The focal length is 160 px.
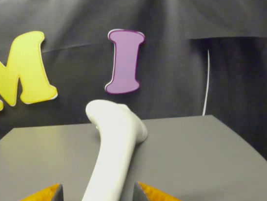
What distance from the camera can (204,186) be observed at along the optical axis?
0.478 feet

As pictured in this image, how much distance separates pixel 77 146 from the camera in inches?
9.04

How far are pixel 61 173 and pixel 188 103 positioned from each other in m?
0.560

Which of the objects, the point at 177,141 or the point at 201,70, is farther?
the point at 201,70

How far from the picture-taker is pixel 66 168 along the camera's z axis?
176 millimetres

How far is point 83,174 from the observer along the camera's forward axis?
167mm

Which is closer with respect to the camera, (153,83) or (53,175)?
(53,175)

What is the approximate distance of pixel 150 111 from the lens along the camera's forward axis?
63.2 centimetres

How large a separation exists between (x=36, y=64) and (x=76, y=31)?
19.8 centimetres

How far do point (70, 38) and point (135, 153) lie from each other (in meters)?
0.492

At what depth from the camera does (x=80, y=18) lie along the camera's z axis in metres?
0.474

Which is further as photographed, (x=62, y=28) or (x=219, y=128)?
(x=62, y=28)

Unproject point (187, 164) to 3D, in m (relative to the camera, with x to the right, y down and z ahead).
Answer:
(0.078, 0.093, 0.188)

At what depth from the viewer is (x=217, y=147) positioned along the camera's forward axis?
0.732 ft

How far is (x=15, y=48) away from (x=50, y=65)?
0.169m

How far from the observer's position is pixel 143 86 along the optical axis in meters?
0.599

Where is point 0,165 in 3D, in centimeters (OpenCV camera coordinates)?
(-21.2, 11.4, 16.4)
